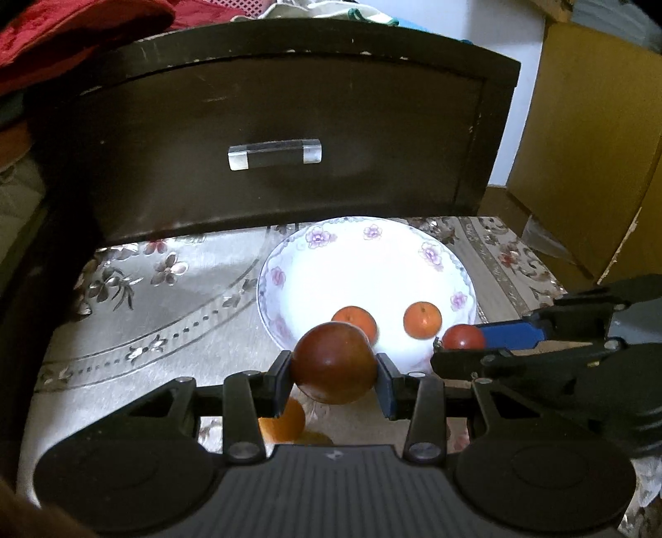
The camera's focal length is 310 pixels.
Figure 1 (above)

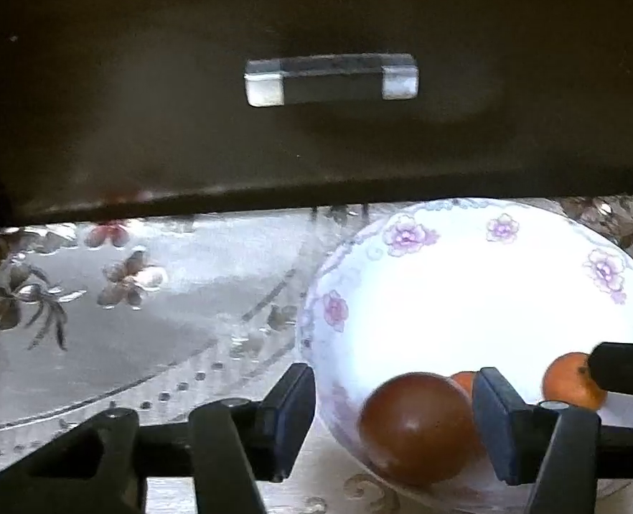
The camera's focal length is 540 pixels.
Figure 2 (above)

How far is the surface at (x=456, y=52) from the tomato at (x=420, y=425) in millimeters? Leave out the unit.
204
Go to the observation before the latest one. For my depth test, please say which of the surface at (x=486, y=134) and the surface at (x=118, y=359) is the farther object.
surface at (x=486, y=134)
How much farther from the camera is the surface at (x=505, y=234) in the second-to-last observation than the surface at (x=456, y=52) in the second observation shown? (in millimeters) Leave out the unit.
84
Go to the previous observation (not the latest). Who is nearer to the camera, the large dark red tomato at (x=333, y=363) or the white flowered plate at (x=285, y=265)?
large dark red tomato
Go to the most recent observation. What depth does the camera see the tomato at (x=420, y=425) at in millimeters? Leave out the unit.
167
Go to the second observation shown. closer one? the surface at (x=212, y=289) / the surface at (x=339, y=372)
surface at (x=339, y=372)
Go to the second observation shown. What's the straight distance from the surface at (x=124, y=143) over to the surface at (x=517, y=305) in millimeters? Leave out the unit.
243
